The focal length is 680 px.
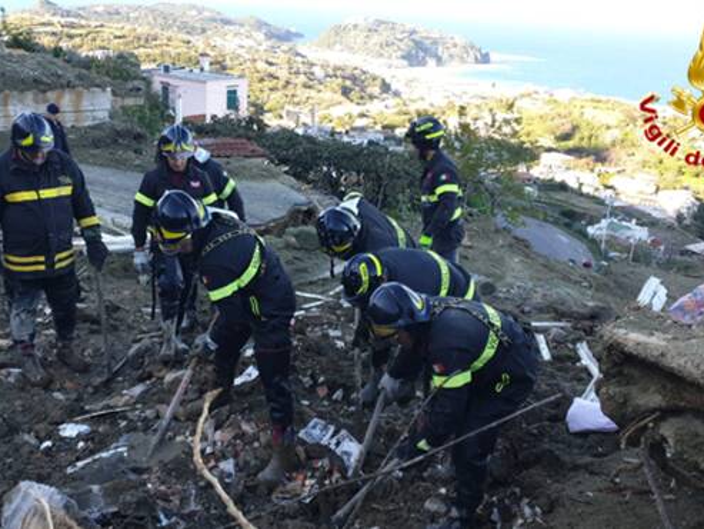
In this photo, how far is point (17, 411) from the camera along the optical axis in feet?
16.5

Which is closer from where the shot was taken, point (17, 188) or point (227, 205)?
point (17, 188)

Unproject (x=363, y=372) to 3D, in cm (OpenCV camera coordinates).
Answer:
(10, 94, 597)

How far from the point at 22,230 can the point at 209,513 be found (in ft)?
8.33

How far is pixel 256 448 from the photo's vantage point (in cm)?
479

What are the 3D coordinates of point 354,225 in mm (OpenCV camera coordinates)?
(17, -273, 4768)

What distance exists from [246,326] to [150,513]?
135 cm

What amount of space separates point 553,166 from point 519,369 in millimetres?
66099

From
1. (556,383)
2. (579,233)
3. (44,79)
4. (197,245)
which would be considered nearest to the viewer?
(197,245)

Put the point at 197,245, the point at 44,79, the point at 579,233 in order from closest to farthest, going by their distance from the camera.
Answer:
1. the point at 197,245
2. the point at 44,79
3. the point at 579,233

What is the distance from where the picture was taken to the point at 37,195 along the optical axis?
5016 mm

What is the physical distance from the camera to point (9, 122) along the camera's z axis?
47.7 ft

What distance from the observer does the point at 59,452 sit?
4736mm

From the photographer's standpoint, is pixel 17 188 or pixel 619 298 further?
pixel 619 298

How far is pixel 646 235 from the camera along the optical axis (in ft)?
121

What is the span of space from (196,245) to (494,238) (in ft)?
58.3

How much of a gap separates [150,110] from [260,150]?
6178mm

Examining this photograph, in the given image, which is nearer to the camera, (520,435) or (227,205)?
(520,435)

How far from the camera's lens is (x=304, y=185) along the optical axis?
16024 mm

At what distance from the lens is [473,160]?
19.2 meters

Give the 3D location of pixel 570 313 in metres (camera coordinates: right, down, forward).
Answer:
(2.54, 0.58, 8.17)

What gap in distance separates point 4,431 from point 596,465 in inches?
161

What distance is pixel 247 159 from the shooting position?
53.1 feet
